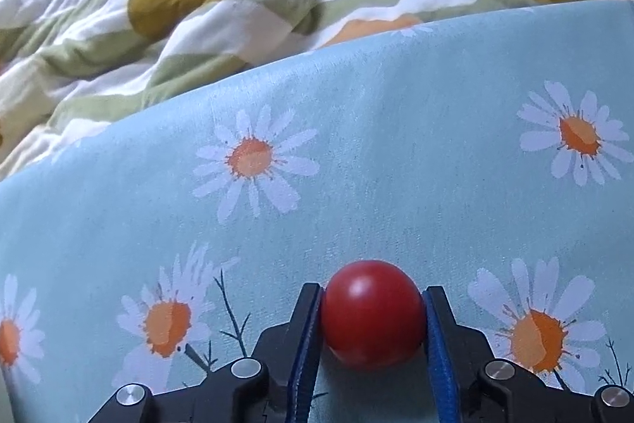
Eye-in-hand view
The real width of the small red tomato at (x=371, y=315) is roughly 3.0 centimeters.
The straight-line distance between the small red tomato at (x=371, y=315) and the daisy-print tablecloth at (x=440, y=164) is 7.5 centimeters.
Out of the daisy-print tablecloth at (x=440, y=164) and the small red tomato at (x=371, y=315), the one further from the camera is the daisy-print tablecloth.
